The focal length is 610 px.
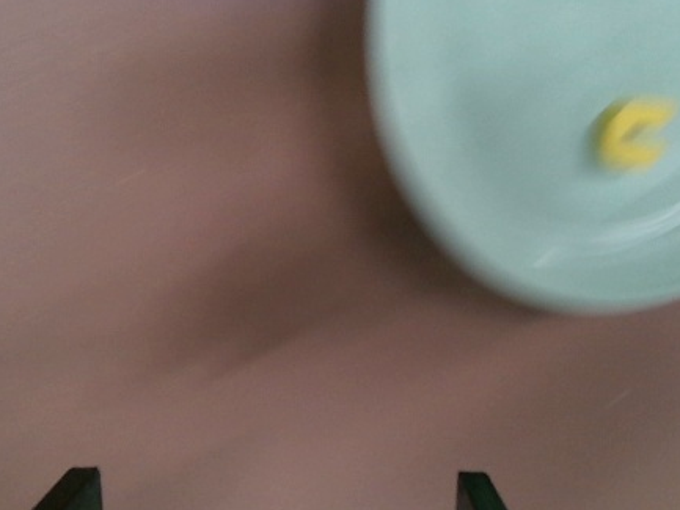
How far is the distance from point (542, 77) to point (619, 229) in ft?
0.222

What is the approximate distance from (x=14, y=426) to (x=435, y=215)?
16.7cm

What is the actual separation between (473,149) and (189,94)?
9.6 cm

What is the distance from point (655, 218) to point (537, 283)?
0.058 metres

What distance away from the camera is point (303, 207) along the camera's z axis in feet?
0.695

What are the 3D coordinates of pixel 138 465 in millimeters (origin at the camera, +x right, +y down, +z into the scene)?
(-78, 81, 230)

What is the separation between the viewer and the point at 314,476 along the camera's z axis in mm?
250

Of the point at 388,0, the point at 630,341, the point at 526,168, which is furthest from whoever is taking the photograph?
the point at 630,341

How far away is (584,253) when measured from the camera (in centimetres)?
23.1

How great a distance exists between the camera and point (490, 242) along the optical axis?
0.216 m

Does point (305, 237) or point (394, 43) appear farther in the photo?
point (305, 237)

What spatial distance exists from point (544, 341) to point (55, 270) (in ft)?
0.625

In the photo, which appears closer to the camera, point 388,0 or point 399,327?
point 388,0

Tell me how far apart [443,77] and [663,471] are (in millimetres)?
227

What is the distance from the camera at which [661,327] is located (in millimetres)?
266

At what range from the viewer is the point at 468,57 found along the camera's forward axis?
0.654ft

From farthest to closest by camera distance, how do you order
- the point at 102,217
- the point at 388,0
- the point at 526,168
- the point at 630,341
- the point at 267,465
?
the point at 630,341, the point at 267,465, the point at 526,168, the point at 102,217, the point at 388,0

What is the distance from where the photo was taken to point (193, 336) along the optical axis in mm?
218

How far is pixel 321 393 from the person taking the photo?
23.8 cm

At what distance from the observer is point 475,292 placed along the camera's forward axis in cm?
23.9

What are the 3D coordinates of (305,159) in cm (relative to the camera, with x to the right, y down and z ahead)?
(-1.2, -3.2, 20.6)

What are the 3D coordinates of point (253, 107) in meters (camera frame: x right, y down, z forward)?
(-0.028, -0.048, 0.197)

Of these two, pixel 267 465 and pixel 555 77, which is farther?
pixel 267 465
